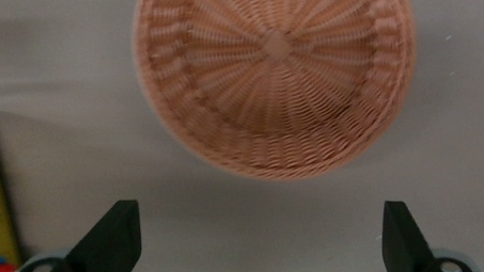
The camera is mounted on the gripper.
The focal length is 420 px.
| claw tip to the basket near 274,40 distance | 322 mm |
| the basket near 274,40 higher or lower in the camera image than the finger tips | higher |
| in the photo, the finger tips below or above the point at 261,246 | above |
